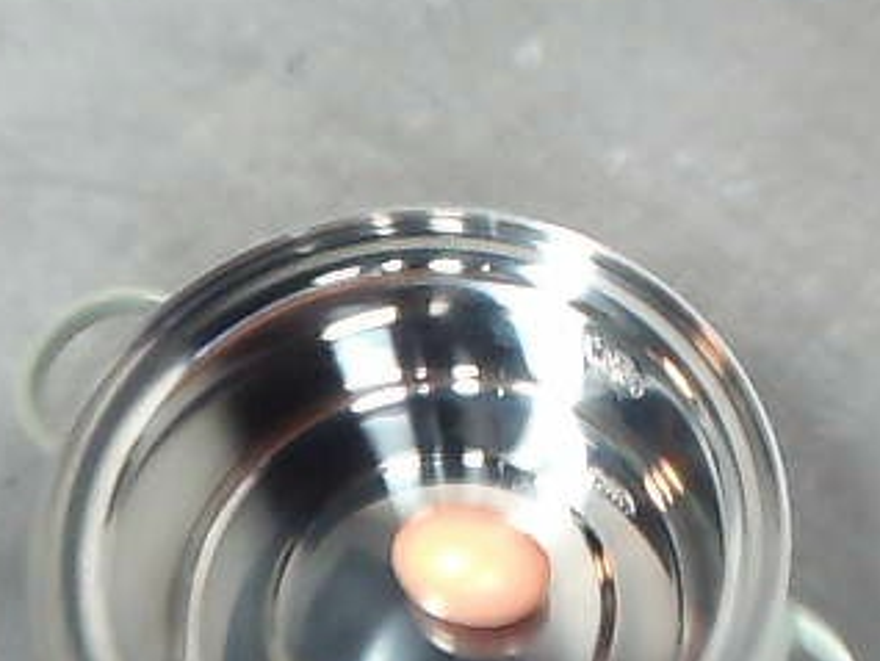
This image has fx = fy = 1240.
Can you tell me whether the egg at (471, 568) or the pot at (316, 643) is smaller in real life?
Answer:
the egg
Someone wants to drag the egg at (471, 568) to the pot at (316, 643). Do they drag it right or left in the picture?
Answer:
left
